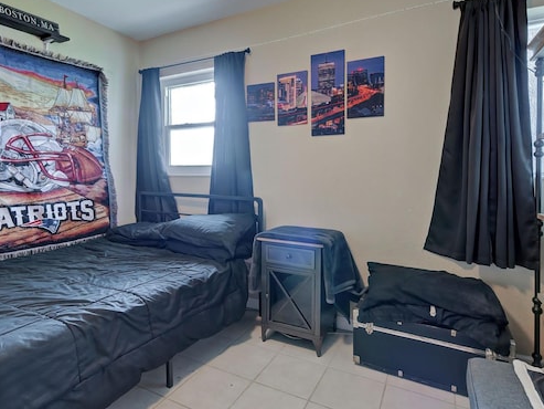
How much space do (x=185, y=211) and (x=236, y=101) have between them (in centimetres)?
116

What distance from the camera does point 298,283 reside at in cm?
222

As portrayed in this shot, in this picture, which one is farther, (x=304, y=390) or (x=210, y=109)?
(x=210, y=109)

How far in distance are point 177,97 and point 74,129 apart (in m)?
1.00

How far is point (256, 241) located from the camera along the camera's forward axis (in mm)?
2325

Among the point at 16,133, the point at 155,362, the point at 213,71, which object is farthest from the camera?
the point at 213,71

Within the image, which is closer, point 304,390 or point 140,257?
point 304,390

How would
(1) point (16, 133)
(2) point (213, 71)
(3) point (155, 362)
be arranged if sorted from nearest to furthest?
(3) point (155, 362) < (1) point (16, 133) < (2) point (213, 71)

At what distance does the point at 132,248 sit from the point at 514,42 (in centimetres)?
290

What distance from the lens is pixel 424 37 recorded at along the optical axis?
216 cm

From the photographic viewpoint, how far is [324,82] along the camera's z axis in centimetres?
246

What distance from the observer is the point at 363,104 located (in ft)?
7.70

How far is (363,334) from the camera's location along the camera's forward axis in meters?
2.01

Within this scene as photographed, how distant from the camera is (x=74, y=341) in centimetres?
130

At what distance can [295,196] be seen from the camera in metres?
2.63

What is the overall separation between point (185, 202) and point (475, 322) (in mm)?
2448

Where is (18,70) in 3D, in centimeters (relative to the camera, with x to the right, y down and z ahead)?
(-187, -99, 236)

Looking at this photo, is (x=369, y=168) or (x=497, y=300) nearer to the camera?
(x=497, y=300)

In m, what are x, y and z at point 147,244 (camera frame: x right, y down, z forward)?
(-1.03, 0.33, 2.66)

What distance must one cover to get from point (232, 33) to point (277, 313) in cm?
233

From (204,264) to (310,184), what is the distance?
1.01 m

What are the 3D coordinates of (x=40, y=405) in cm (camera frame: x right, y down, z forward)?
(-82, 71, 114)

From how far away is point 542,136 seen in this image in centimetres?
181
